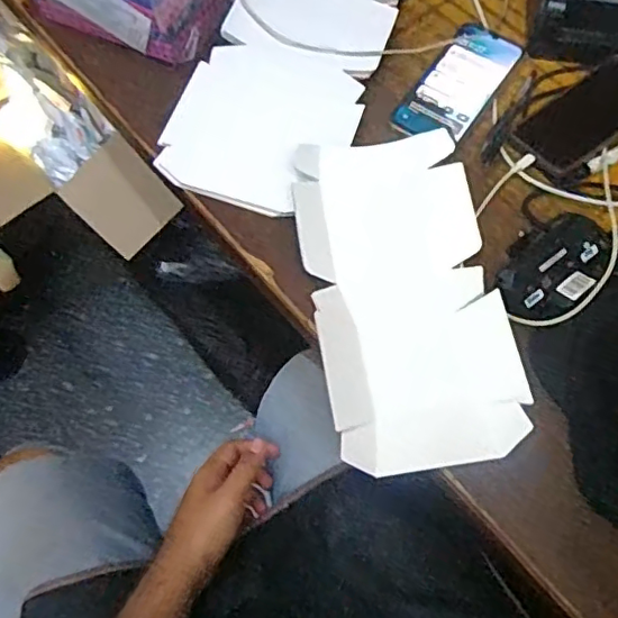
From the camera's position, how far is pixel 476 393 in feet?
1.78

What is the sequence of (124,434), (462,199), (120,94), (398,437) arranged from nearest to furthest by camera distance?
(398,437) → (462,199) → (120,94) → (124,434)

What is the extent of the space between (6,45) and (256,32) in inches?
26.06

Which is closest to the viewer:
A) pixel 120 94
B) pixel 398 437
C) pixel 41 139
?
pixel 398 437

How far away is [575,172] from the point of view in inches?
25.23

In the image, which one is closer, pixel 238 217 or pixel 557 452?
pixel 557 452

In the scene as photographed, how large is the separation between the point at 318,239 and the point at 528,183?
22.7 cm

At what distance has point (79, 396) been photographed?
53.61 inches

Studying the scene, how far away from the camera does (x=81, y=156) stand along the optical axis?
1012 millimetres

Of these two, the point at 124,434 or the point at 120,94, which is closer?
the point at 120,94

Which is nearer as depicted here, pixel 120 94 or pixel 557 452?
pixel 557 452

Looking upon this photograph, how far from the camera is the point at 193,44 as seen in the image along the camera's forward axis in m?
0.71

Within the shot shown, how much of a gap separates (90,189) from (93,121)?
0.355 feet

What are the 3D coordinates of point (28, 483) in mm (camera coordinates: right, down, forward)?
(-285, 177, 642)

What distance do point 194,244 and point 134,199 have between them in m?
0.30

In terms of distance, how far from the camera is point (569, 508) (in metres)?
0.54

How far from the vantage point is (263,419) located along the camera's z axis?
0.71 m

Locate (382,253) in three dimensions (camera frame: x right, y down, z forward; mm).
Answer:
(71, -54, 613)

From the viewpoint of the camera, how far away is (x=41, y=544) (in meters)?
0.65

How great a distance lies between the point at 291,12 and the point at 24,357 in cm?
100.6

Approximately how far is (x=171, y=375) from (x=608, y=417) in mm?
995

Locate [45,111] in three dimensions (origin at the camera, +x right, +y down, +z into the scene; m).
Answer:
(-0.436, -0.326, 1.047)

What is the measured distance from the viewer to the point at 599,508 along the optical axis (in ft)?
1.73
